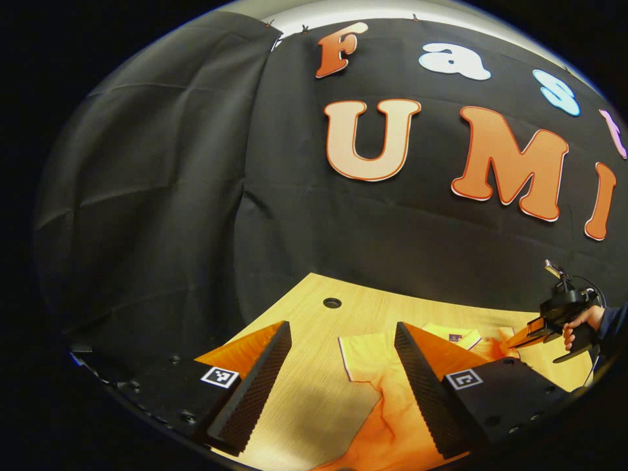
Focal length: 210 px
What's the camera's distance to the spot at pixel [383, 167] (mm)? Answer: It's 565 mm away.
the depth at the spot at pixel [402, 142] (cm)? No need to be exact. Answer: It's about 51 cm away.
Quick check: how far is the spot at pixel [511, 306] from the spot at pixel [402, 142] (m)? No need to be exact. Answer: 0.77 m or so.
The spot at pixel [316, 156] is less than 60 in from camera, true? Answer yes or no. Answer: yes
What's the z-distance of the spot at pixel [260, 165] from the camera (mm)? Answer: The spot at pixel [260, 165] sits about 748 mm away.
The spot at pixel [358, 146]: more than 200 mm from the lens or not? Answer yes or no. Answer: yes
